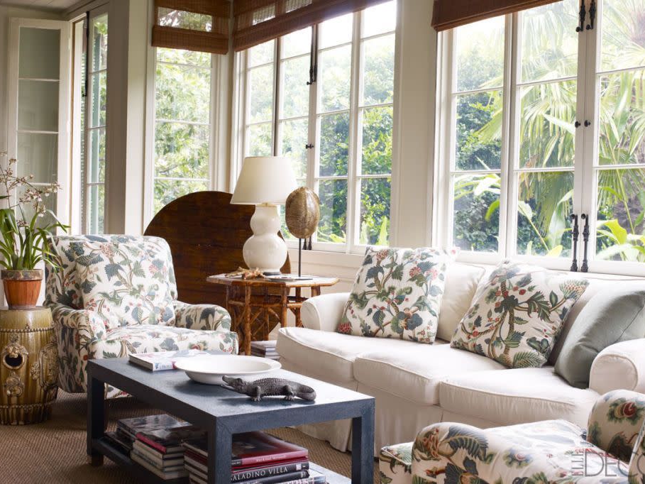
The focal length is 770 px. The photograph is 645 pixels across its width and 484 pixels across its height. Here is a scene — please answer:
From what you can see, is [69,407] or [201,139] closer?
[69,407]

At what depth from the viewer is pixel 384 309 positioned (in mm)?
3702

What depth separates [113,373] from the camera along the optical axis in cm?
282

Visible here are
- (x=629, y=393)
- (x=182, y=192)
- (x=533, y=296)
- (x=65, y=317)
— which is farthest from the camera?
(x=182, y=192)

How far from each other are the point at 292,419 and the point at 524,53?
259 cm

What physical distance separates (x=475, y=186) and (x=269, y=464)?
239cm

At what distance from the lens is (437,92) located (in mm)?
4443

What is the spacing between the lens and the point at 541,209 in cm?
393

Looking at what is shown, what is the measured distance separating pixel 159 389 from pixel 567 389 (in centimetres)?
136

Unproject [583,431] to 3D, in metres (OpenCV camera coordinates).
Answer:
(0.75, 0.55, 2.20)

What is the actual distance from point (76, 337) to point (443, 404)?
1.76 meters

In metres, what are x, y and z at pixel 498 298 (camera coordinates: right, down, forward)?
(0.74, 0.24, 3.24)

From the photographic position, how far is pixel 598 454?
6.27 ft

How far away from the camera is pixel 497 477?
5.50ft

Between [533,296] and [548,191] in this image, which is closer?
[533,296]

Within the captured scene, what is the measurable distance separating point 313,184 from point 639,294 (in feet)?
10.3

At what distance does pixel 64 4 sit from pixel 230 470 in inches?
233

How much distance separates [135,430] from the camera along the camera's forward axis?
2819mm

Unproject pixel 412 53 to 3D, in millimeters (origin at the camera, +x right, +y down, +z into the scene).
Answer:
(539, -1126, 4588)

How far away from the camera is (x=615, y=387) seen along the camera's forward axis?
8.11ft

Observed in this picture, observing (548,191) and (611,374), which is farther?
(548,191)

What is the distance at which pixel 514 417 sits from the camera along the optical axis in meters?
2.57

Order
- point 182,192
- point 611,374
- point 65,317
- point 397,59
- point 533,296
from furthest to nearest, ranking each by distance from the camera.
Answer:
point 182,192 > point 397,59 > point 65,317 > point 533,296 > point 611,374
